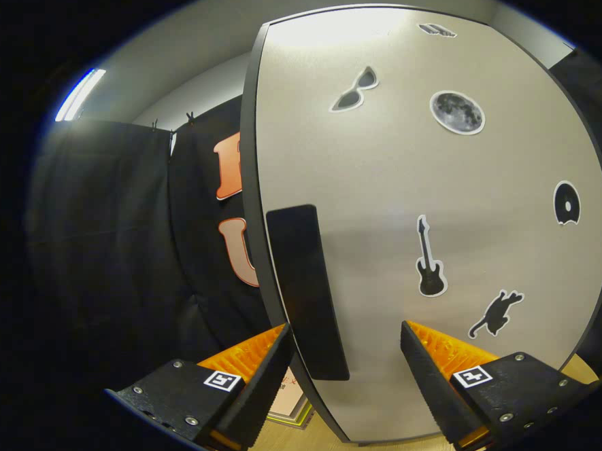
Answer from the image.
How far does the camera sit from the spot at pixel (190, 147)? 35.6 inches
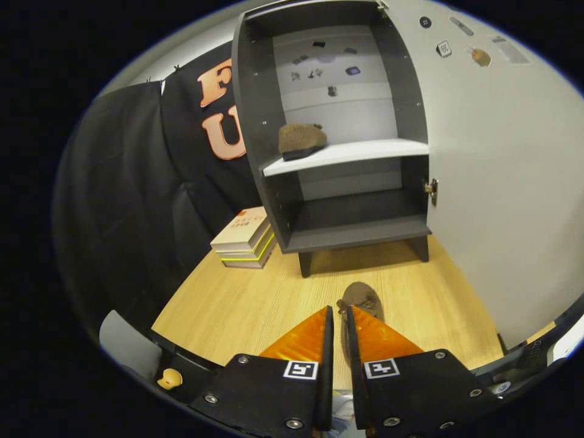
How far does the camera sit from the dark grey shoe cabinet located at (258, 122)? 14.3 inches
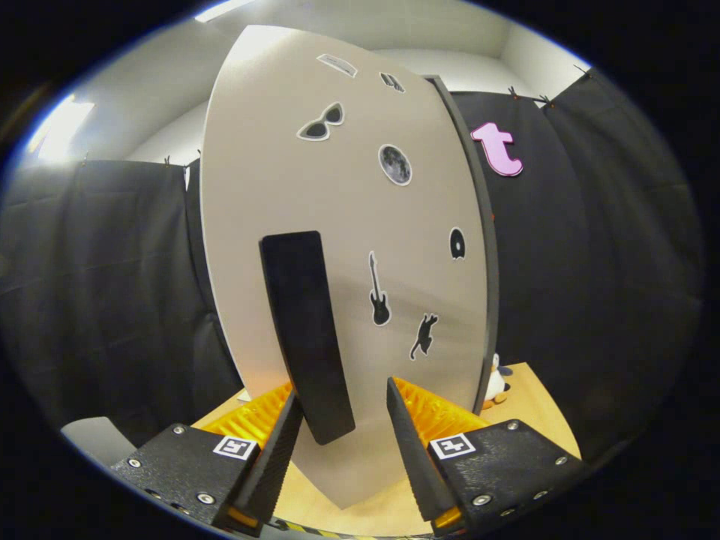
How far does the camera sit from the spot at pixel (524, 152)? 25.2 inches
